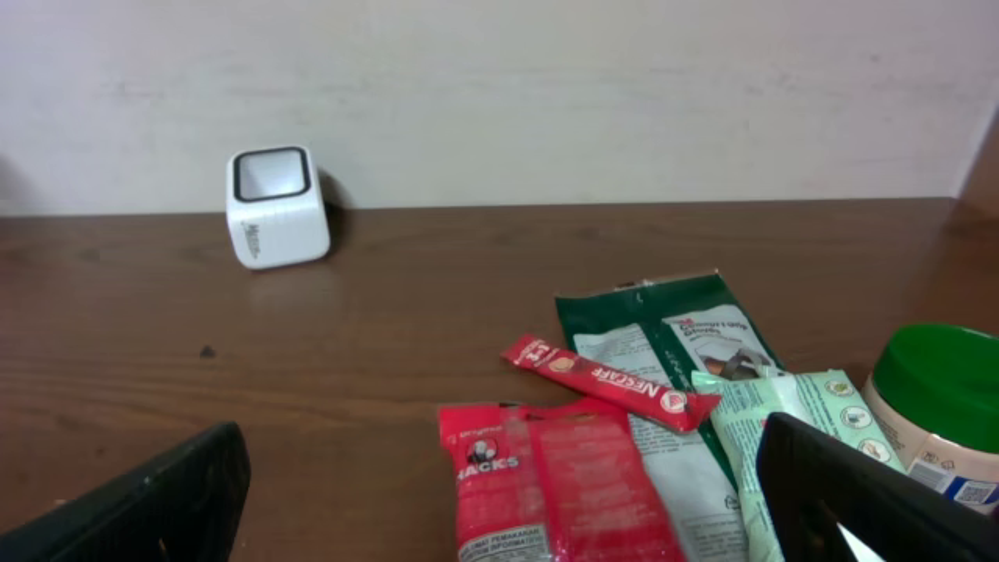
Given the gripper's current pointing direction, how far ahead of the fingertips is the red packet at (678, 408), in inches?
6 in
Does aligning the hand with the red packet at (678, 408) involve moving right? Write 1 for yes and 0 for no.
1
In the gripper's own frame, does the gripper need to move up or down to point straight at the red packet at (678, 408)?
down
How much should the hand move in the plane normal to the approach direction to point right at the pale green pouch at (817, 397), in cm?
right: 17 cm, down: 10 cm
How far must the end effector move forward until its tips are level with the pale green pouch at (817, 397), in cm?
15 cm
